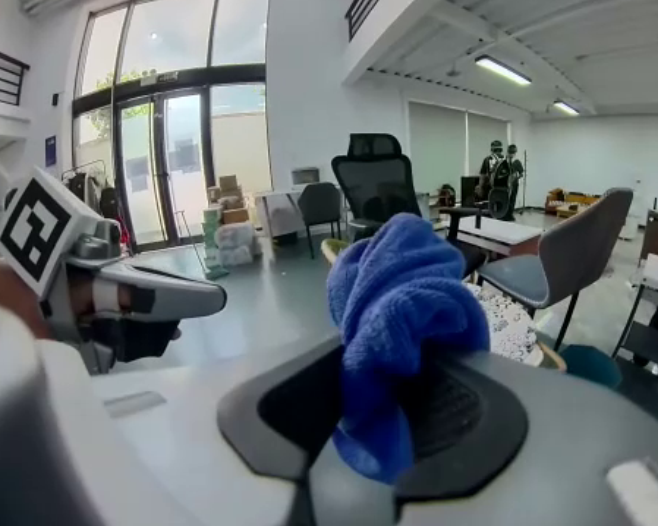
Report the depth value at the point at (186, 210). (in m) Number only.
Answer: 3.32
Report the depth value at the point at (449, 154). (in m) Number only.
Answer: 3.54
Report the depth value at the point at (312, 120). (in m) Number only.
Answer: 2.88
Report the depth value at the point at (516, 309). (in m) Number only.
Answer: 0.47
Report the depth value at the point at (222, 238). (in m) Number only.
Answer: 2.36
Report the depth value at the point at (214, 57). (in m) Number only.
Answer: 2.45
